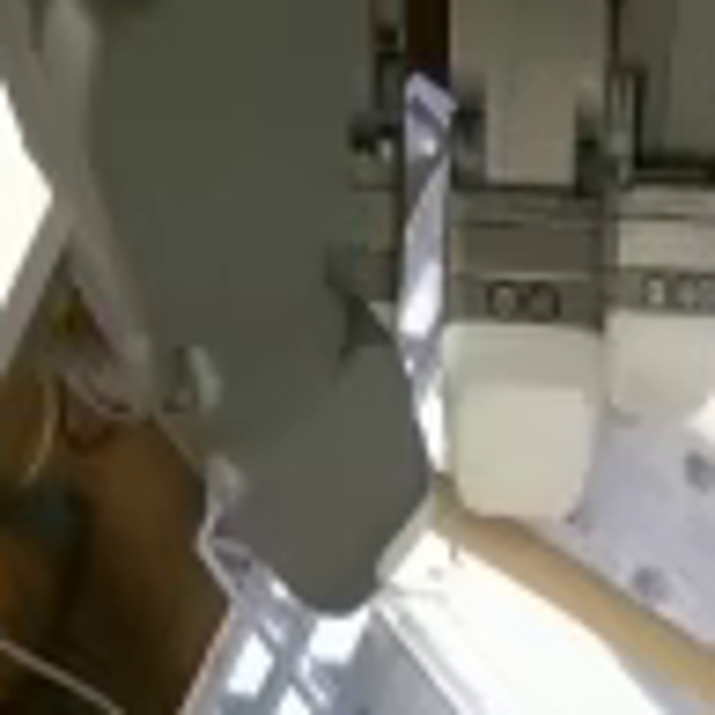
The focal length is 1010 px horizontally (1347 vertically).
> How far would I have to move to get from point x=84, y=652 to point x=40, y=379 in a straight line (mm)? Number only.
355
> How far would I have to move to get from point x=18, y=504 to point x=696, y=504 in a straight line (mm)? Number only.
1394
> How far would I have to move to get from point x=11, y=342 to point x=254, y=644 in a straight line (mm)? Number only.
299
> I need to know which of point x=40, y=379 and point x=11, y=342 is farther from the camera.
point x=40, y=379
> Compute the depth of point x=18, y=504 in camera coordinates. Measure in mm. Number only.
1525
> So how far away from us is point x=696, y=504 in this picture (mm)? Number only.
255
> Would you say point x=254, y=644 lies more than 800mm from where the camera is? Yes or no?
no
